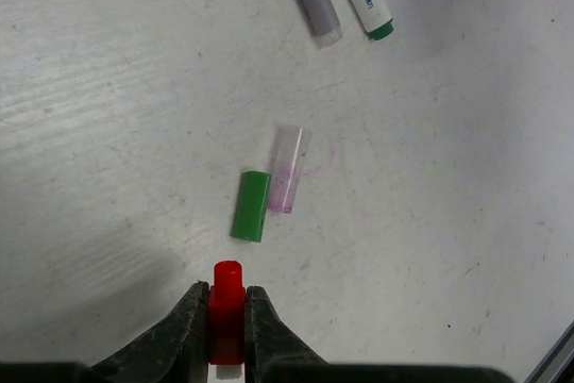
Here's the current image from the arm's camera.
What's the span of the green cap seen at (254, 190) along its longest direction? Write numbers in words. Three centimetres
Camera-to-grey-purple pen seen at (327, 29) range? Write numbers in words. Nineteen centimetres
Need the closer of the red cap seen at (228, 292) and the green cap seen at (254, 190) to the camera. The red cap
